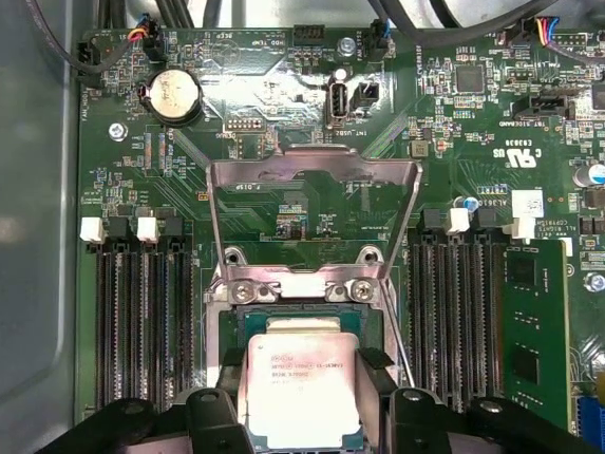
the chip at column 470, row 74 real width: 0.4 in
